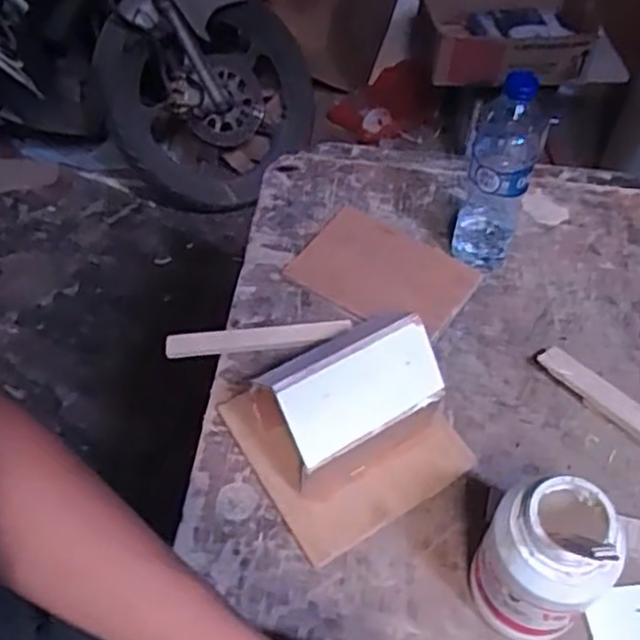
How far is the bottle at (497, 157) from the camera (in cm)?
75.1
